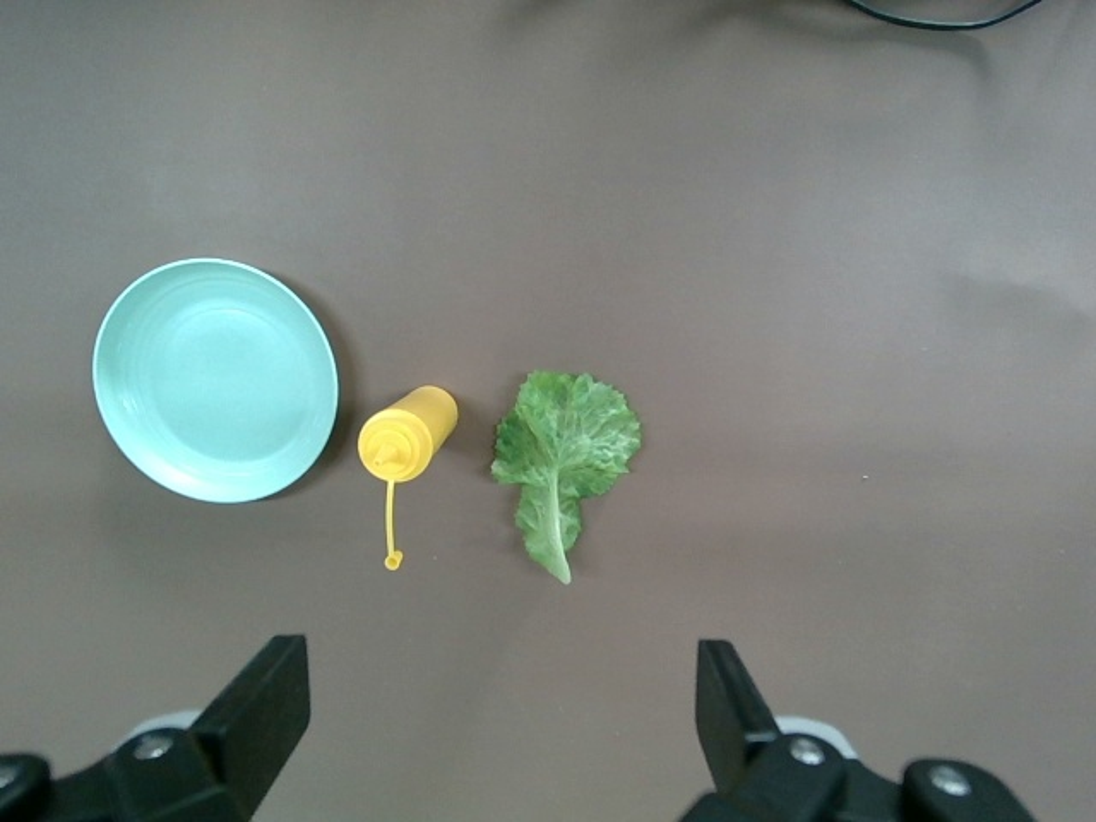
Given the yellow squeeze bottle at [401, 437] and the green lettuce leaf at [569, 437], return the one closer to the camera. yellow squeeze bottle
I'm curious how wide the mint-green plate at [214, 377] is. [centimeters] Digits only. 20.2
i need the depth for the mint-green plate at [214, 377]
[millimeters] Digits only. 554
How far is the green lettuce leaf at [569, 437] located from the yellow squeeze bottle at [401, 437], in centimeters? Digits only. 17.0
